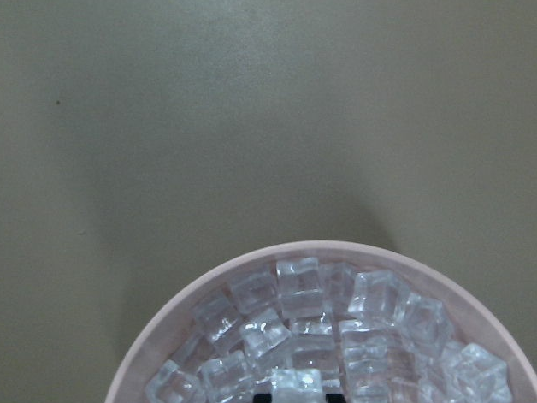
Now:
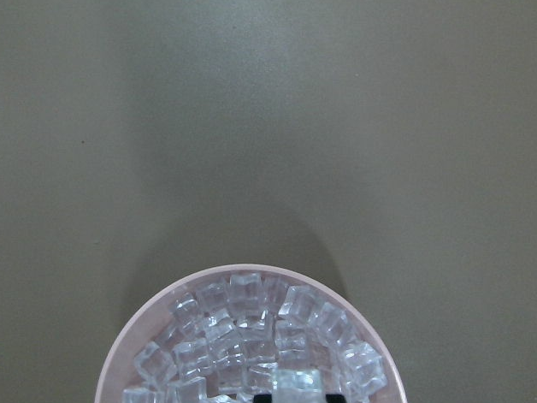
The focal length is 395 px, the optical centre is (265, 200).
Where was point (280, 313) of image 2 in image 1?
[350, 311]
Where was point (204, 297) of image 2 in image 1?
[241, 293]
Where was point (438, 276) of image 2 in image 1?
[526, 253]
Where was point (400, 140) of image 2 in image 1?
[468, 85]
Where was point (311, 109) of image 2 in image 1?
[353, 50]
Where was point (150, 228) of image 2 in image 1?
[153, 212]
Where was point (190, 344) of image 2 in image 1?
[221, 361]
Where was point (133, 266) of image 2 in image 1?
[133, 262]
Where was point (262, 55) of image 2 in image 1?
out of view
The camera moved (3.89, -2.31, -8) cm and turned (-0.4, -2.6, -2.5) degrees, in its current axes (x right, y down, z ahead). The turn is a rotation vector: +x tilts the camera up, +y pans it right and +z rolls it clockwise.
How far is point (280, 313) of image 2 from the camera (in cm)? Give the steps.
Same point in image 1: (350, 311)
Lens distortion: small
Corrected for the turn = (350, 311) rotated by (0.4, 2.6, 2.5) degrees = (364, 313)
Shift in x = 364 - 280 = 84 px
Pixels from centre = 364 - 265 = 99 px
Depth = (focal length * move right - pixels from centre * move ahead) / shift = (395 * 3.89 - 99 * (-8)) / 84 = (1536.55 - (-792)) / 84 = 2328.55 / 84 = 27.7 cm
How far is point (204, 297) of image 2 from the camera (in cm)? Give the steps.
Same point in image 1: (241, 293)
Lens distortion: small
Corrected for the turn = (241, 293) rotated by (0.4, 2.6, 2.5) degrees = (255, 289)
Shift in x = 255 - 204 = 51 px
Pixels from centre = 255 - 265 = -10 px
Depth = (focal length * move right - pixels from centre * move ahead) / shift = (395 * 3.89 - (-10) * (-8)) / 51 = (1536.55 - 80) / 51 = 1456.55 / 51 = 28.6 cm
